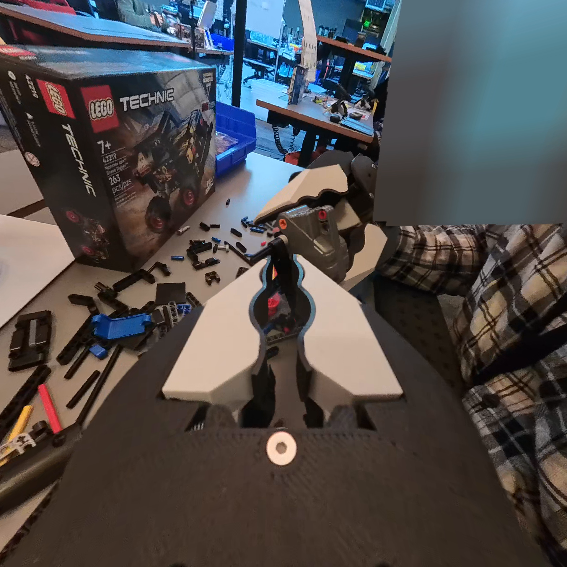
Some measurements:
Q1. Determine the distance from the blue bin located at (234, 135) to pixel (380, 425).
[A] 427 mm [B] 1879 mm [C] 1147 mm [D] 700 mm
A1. [D]

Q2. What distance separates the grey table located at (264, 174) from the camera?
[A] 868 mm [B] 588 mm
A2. [B]

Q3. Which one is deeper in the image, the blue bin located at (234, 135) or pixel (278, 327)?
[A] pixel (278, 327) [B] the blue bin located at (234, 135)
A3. [B]

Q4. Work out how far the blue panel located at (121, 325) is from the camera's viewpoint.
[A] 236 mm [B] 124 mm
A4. [A]

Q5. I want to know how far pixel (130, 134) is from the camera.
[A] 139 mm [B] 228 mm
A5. [B]

